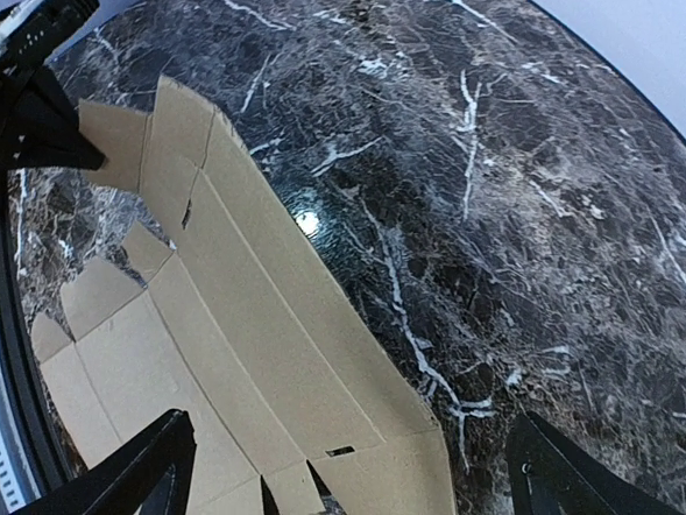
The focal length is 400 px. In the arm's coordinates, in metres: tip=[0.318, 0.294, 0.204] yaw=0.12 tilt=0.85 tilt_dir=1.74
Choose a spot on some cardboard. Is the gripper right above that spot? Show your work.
Cardboard: pixel (241, 334)
Spot straight below the gripper: (366, 418)
Offset right in the picture ≈ -0.082 m
Offset up in the picture ≈ 0.049 m
Picture right, in the arm's axes = (cos(yaw), sin(yaw)) = (cos(0.12), sin(0.12)) = (0.993, 0.120)
Picture up, in the arm's axes = (-sin(yaw), cos(yaw)) = (-0.120, 0.993)
Move = offset right * picture right + offset up * picture up = -0.082 * (0.993, 0.120) + 0.049 * (-0.120, 0.993) = (-0.087, 0.039) m
New position = tip + move = (0.318, 0.294) + (-0.087, 0.039) = (0.231, 0.333) m
Length of the move = sqrt((-0.087)^2 + 0.039^2) = 0.095 m
Lined up (within 0.02 m)? 0.095 >= 0.02, so no
